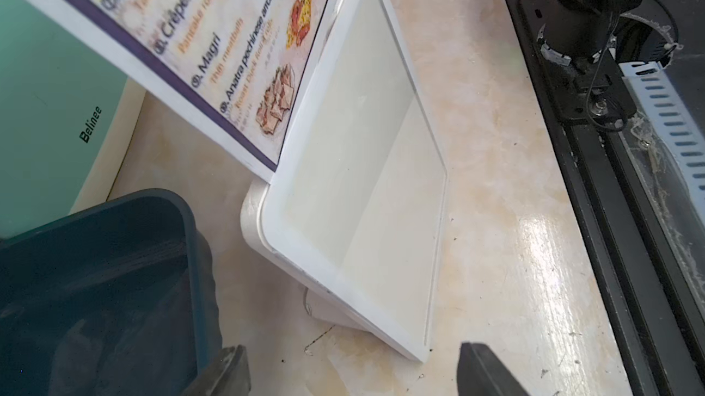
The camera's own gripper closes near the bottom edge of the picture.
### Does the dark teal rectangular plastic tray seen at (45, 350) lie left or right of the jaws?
left

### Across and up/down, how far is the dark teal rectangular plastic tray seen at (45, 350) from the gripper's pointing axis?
left 27.4 cm; down 20.4 cm

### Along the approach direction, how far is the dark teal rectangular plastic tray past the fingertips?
16.1 cm

